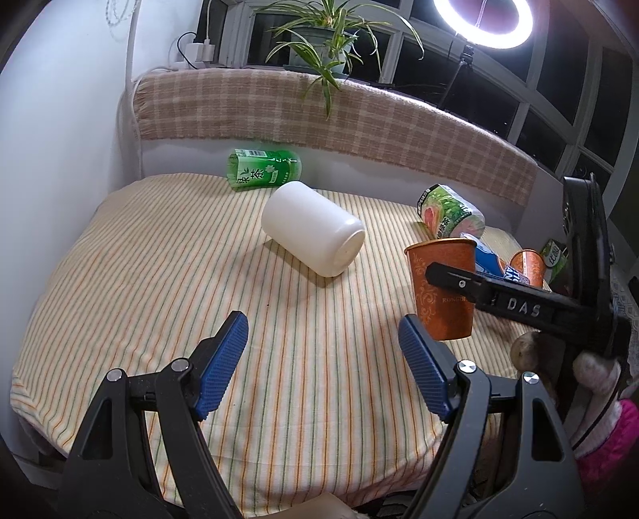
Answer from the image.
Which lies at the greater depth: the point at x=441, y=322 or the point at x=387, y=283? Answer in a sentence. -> My answer is the point at x=387, y=283.
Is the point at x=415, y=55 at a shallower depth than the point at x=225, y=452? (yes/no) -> No.
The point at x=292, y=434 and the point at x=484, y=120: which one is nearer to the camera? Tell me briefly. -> The point at x=292, y=434, it seems.
